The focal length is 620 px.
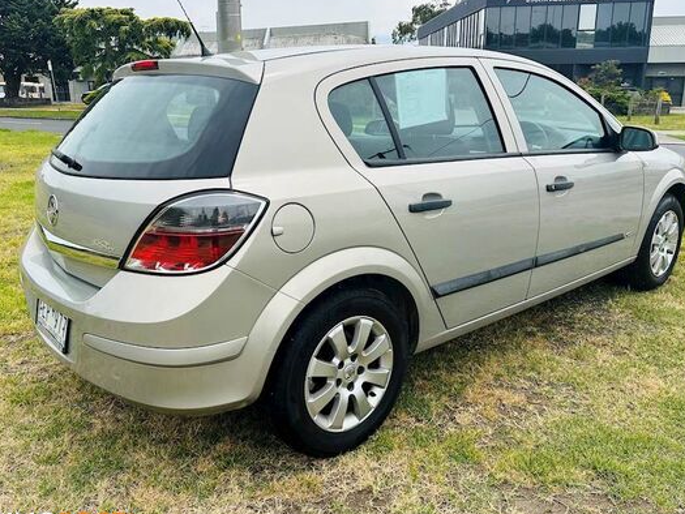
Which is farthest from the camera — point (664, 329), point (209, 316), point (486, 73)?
point (664, 329)

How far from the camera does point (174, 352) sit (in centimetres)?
212

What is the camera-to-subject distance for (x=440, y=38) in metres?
56.3

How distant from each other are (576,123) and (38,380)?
11.0 ft

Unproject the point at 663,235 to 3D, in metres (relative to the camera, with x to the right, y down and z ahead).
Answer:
(2.29, -0.15, 4.45)

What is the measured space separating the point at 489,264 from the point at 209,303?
148cm

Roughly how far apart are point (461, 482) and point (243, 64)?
1839 millimetres

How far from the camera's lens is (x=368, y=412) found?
265 cm

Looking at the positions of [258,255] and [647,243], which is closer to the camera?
[258,255]

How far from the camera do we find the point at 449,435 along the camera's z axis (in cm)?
274

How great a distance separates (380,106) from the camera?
8.83 feet

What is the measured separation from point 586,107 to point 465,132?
121 centimetres

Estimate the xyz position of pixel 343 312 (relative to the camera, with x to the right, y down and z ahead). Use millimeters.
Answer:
(5, 216, 2430)

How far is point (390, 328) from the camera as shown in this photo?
2.63 metres

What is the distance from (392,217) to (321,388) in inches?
29.2

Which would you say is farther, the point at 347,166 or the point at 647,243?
the point at 647,243

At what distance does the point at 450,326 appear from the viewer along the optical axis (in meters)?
2.98

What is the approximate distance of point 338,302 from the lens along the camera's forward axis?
2.40 metres

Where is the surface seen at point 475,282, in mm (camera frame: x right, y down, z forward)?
(634, 121, 2977)

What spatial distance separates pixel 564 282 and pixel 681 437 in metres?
1.12

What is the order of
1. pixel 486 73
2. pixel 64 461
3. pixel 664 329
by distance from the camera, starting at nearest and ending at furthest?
pixel 64 461
pixel 486 73
pixel 664 329

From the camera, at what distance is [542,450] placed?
2611mm

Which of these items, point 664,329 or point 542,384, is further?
point 664,329
